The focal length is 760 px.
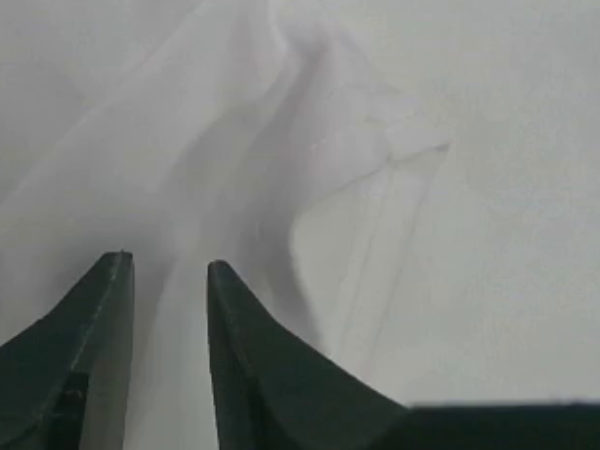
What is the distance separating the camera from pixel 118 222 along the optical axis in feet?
0.525

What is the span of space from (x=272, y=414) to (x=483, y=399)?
0.155 metres

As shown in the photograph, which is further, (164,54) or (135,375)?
(135,375)

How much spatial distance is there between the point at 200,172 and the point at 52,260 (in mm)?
37

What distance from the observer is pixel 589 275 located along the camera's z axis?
220 millimetres

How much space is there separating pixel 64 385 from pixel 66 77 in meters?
0.081

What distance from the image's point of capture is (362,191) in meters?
0.183

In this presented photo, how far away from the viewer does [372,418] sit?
0.250 ft

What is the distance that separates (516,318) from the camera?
214 mm

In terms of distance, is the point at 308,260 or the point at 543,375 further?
the point at 543,375

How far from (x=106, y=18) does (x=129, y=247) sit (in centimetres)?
5.0

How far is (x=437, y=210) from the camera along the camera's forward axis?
19.2 cm

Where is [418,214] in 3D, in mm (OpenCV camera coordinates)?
(28, -3, 191)

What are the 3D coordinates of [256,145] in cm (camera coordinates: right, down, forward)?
(-1.0, -1.8, 16.7)

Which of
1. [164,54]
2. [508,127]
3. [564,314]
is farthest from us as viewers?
[564,314]

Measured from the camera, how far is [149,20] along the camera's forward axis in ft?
0.483

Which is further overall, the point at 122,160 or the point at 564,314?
the point at 564,314

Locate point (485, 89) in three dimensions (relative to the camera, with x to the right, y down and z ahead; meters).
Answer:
(0.043, -0.032, 0.187)

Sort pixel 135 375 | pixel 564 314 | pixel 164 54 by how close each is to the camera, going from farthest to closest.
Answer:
pixel 564 314, pixel 135 375, pixel 164 54

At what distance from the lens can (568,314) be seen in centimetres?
22.1

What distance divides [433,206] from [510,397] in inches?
2.56

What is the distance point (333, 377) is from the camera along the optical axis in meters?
0.089

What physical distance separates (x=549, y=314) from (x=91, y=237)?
5.02 inches
